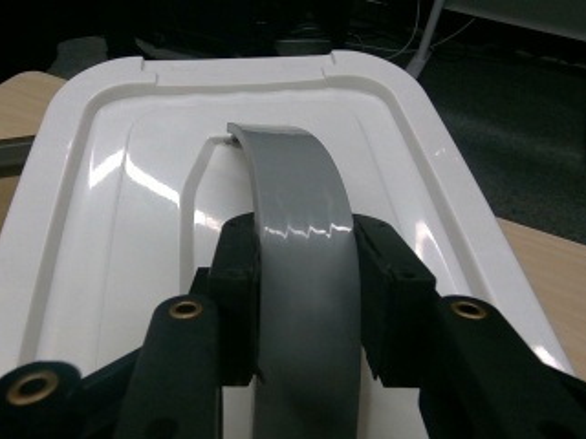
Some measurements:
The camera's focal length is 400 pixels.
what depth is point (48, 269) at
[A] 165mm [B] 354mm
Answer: [A] 165mm
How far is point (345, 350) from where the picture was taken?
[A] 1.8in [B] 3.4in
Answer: [B] 3.4in
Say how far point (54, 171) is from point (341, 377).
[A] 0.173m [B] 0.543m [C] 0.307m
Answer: [A] 0.173m
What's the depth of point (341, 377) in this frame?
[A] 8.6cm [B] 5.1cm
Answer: [A] 8.6cm
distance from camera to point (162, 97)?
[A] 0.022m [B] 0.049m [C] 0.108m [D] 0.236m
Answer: [D] 0.236m
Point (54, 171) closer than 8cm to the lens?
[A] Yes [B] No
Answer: [B] No
